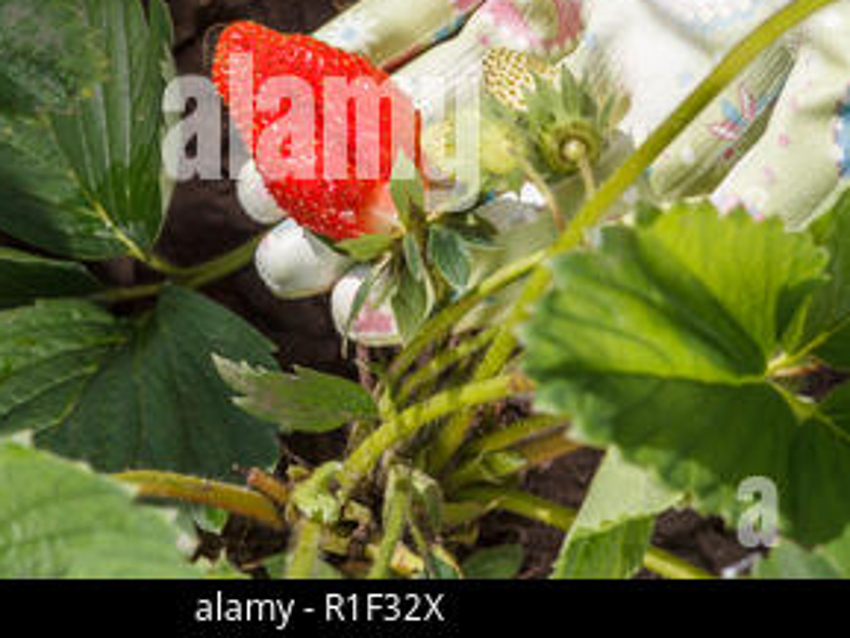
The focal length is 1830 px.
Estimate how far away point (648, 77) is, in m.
0.357
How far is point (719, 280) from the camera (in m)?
0.272
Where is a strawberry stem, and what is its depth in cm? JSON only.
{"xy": [639, 169], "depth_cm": 28.2}
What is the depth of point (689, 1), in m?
0.347
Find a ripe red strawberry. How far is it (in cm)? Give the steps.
Location: (319, 127)
Edges: (233, 24), (395, 224)
Size in pixels = √((395 - 233)² + (224 - 24)²) = 257 px
Actual size ≈ 4.8 cm
Distance = focal length · actual size / size in pixels = 1830 · 4.8 / 257 = 34.2 cm
